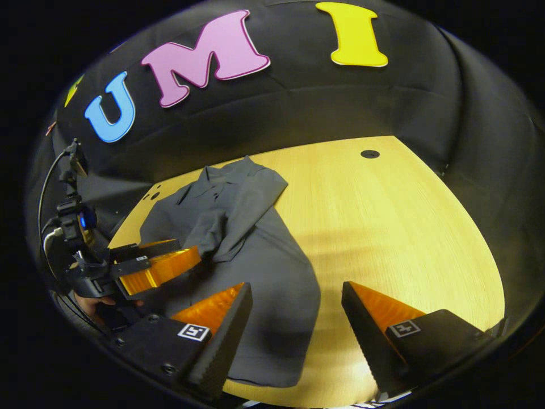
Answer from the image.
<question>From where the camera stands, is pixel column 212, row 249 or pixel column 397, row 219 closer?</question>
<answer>pixel column 397, row 219</answer>
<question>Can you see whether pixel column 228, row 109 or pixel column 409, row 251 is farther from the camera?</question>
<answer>pixel column 228, row 109</answer>
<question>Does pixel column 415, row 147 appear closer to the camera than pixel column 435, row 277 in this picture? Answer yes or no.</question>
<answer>no</answer>
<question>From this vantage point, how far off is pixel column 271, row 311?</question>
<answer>about 20.3cm</answer>
